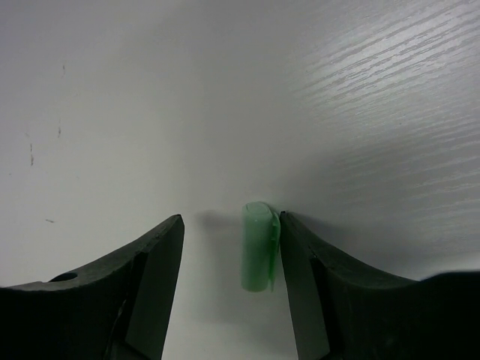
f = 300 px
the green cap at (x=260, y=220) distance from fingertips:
1.6 cm
